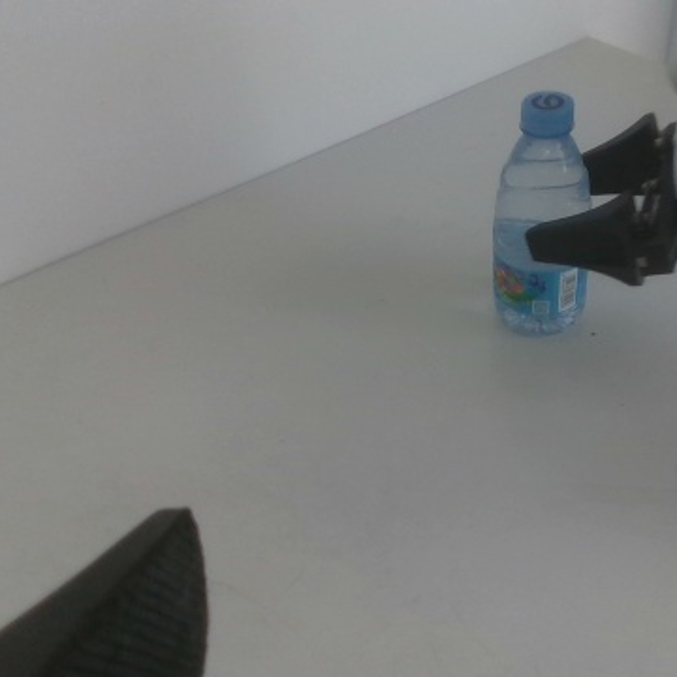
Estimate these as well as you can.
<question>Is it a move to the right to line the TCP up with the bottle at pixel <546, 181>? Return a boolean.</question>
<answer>true</answer>
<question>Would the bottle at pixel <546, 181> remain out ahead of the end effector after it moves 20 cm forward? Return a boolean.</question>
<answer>true</answer>
